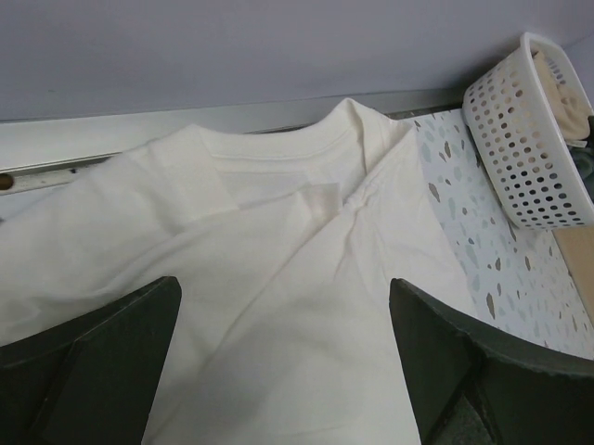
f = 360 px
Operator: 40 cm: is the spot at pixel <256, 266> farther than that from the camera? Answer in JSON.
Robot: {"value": false}
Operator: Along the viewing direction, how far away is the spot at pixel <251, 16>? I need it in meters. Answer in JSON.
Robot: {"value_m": 0.147}
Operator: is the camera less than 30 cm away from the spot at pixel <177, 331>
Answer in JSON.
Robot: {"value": true}
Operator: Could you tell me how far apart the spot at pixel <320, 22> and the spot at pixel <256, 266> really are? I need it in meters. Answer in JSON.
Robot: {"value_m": 0.126}
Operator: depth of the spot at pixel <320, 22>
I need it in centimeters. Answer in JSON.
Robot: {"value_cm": 17.5}
